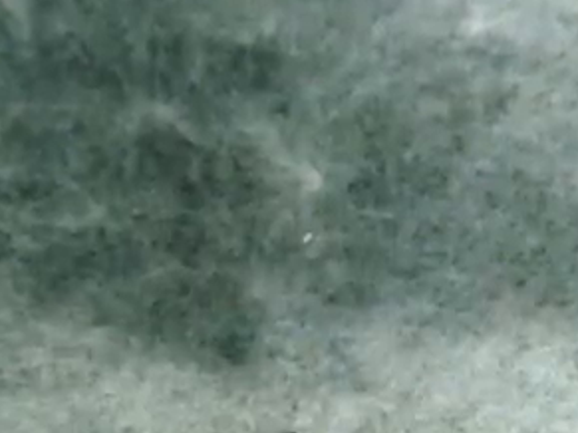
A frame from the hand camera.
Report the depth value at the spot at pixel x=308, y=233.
0.126 meters
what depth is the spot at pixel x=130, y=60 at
0.124 meters
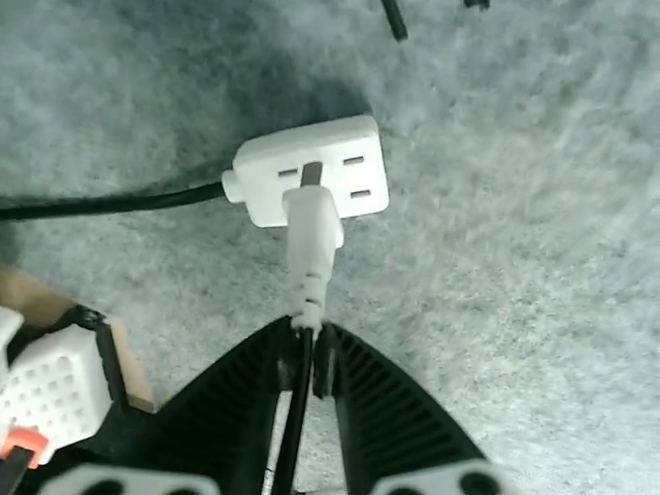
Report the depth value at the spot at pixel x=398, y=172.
0.170 meters
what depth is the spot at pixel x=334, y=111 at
0.158 meters
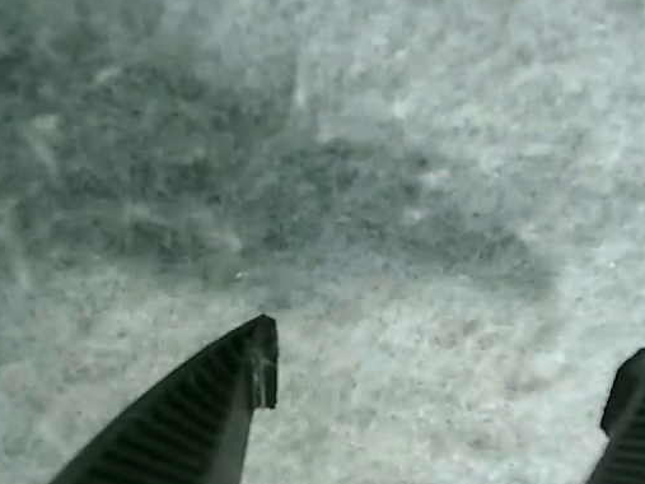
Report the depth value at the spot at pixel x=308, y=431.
0.141 meters
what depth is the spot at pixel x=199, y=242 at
0.129 meters
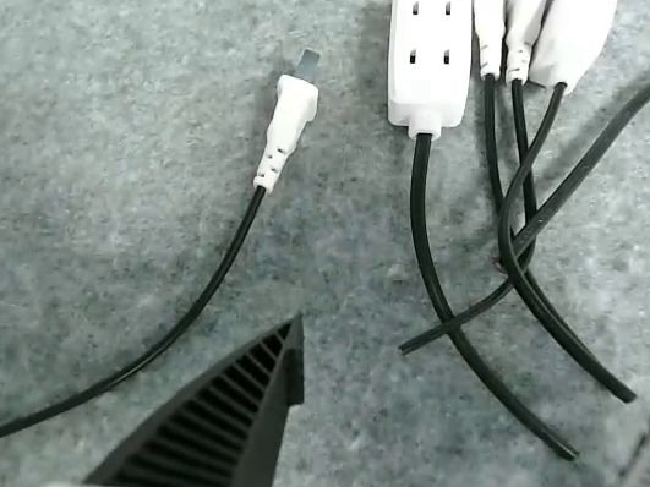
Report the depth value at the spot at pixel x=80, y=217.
0.194 meters
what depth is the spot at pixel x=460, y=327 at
0.185 meters
